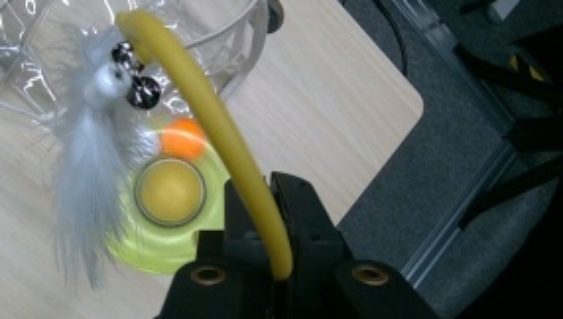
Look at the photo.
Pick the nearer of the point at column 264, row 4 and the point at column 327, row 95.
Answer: The point at column 264, row 4.
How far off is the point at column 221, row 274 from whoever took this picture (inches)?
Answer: The camera is 2.9 in from the point at column 221, row 274.
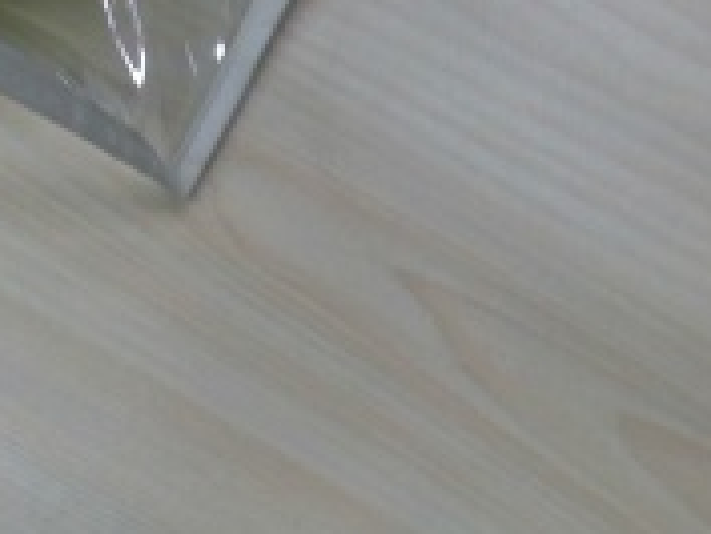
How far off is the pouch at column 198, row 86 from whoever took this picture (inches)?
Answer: The camera is 11.1 in from the pouch at column 198, row 86.
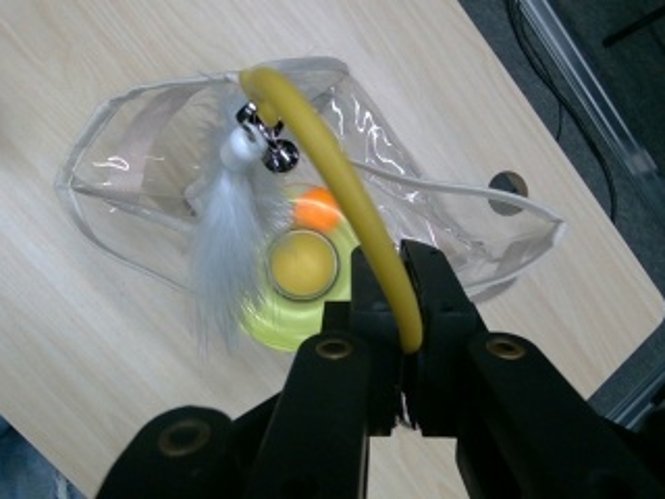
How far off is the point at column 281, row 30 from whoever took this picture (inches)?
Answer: The camera is 17.6 in from the point at column 281, row 30.
